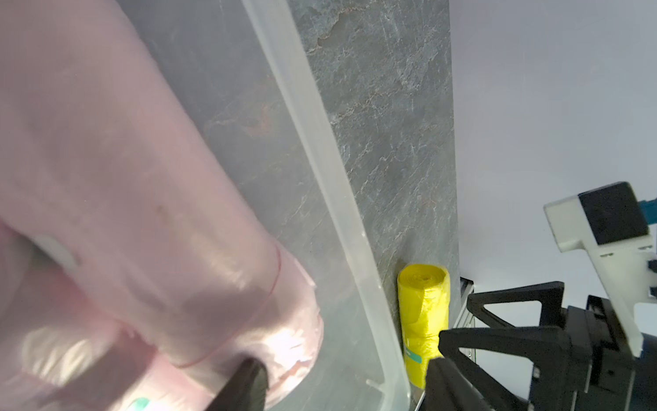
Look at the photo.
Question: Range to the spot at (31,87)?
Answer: About 2.4 inches

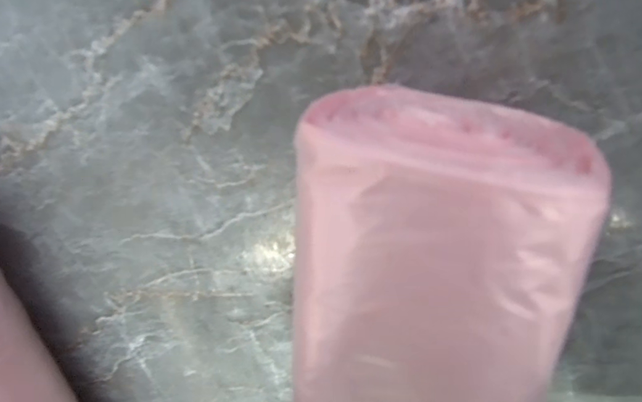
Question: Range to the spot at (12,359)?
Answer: About 4.8 inches

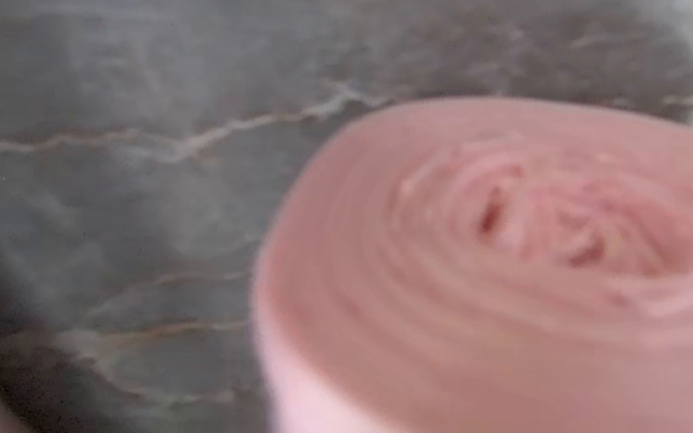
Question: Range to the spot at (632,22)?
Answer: About 2.0 inches

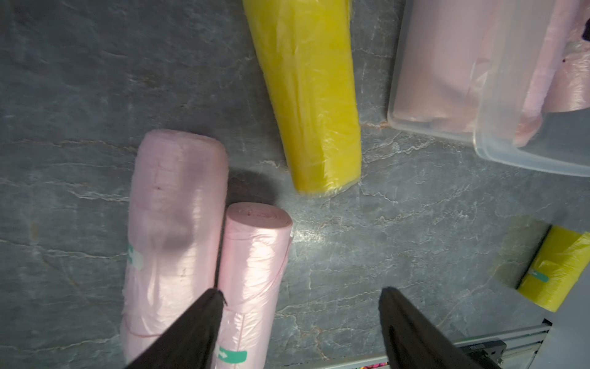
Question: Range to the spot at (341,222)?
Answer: About 7.9 inches

